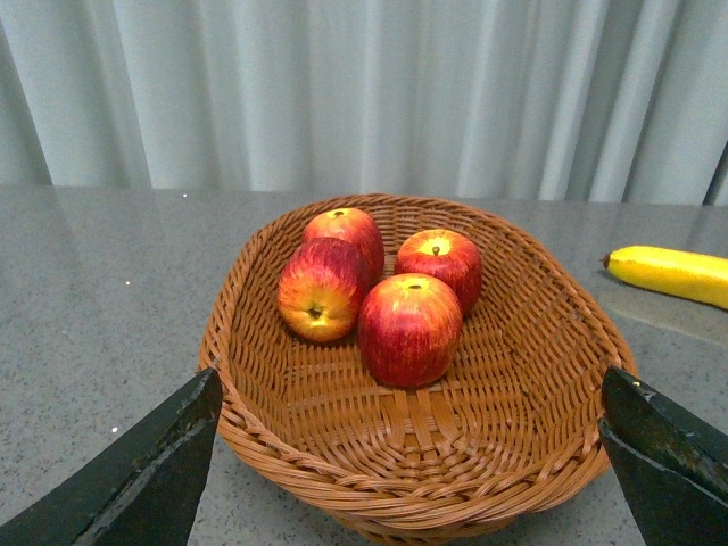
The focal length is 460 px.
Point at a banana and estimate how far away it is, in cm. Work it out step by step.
Position in the image: (680, 273)
Opposite edges: (662, 293), (673, 250)
Apparent span = sqrt((673 - 662)**2 + (293 - 250)**2) = 44 px
Physical span ~ 4.2 cm
Depth = focal length * physical span / apparent span = 460 * 4.2 / 44 = 43.9 cm
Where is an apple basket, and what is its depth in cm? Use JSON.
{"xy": [438, 463], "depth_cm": 24.6}
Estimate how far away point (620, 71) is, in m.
0.595
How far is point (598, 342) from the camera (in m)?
0.253
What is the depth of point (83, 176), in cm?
67.8
